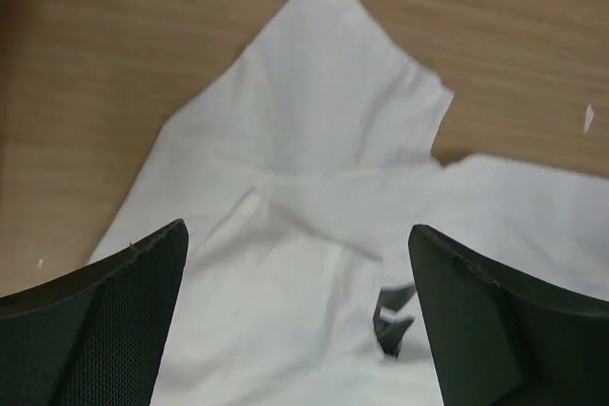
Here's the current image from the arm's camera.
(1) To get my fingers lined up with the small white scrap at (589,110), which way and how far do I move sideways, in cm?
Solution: right by 30.3 centimetres
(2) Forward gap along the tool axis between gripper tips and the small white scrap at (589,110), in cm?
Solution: 24.2 centimetres
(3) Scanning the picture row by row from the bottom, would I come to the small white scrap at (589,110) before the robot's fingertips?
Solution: no
